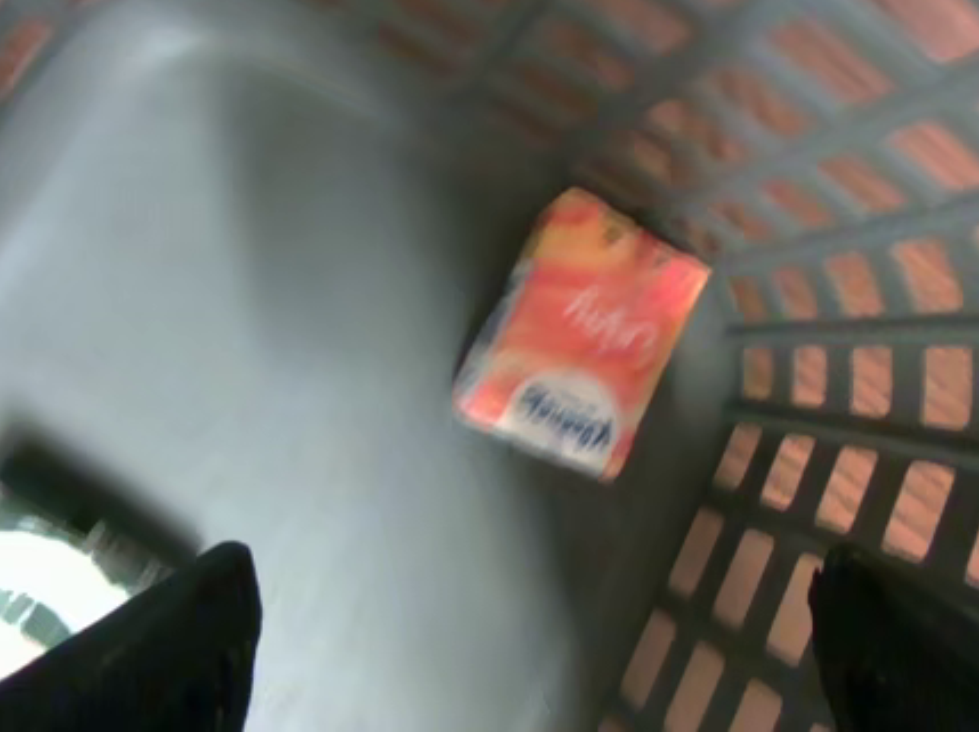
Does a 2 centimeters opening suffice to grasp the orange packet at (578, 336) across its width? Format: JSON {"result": false}
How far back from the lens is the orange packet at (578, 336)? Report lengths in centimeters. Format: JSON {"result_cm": 21.5}
